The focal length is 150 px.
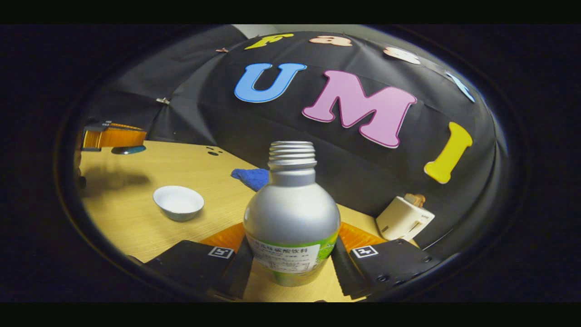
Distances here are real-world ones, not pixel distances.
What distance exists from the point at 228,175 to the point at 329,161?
0.36m

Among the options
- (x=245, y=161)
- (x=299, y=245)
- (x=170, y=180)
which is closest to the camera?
(x=299, y=245)

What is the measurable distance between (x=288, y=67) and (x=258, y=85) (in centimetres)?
16.1

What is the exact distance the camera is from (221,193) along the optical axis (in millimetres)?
324

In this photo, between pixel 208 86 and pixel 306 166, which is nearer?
pixel 306 166

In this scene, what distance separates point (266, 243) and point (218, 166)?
0.48m

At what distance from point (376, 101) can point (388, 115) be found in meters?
0.07

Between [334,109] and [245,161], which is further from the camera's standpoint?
[245,161]

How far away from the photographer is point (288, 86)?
0.50 m

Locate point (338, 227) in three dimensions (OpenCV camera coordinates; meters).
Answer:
(0.032, 0.048, 0.089)

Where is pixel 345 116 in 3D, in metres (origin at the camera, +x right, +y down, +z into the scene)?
(0.190, -0.207, 0.463)

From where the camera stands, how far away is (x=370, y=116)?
1.407 ft

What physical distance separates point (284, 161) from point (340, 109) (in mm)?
475

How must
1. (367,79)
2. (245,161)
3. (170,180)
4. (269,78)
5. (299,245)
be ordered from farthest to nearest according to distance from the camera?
(245,161), (269,78), (367,79), (170,180), (299,245)

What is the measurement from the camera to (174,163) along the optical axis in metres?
0.35

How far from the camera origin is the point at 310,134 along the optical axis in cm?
52.8

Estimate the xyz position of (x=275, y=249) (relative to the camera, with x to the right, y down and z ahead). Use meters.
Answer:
(-0.011, 0.057, 0.075)

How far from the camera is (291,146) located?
87 mm

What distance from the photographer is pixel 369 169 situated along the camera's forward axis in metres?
0.48

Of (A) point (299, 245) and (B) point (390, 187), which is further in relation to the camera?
(B) point (390, 187)

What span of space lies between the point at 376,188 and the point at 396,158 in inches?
5.93

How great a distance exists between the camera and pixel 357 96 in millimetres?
426

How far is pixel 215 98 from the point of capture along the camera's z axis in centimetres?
60.1
